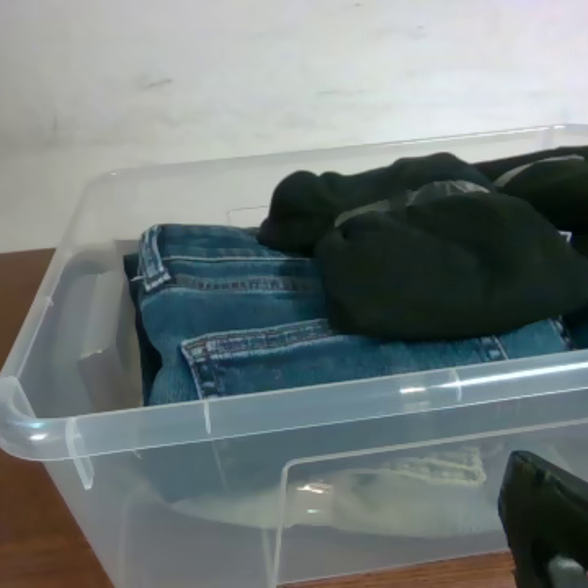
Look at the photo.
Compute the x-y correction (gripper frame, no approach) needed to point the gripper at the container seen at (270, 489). right: 0.010 m, down: 0.088 m
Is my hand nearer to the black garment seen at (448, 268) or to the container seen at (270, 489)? container
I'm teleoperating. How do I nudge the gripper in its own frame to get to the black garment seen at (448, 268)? right: 0.091 m, down: 0.022 m, forward: 0.150 m
